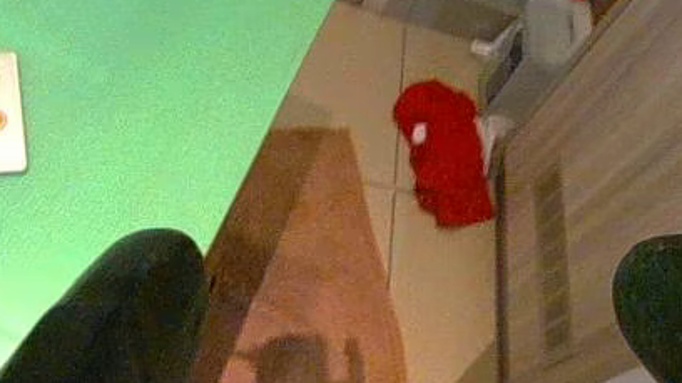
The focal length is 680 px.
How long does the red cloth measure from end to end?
~24.4 cm.
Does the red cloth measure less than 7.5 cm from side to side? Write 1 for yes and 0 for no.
0
